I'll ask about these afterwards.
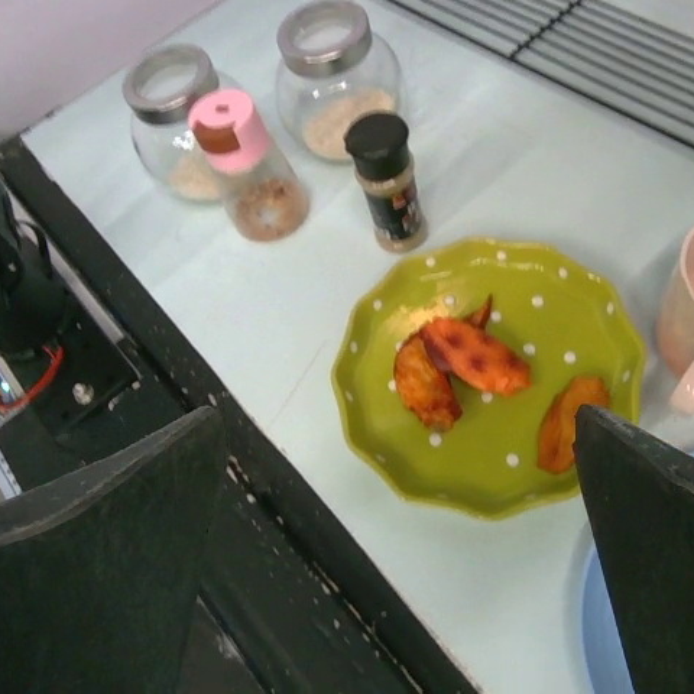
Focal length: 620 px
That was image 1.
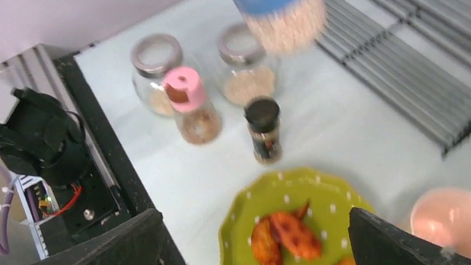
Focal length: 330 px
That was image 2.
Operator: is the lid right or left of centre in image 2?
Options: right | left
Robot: left
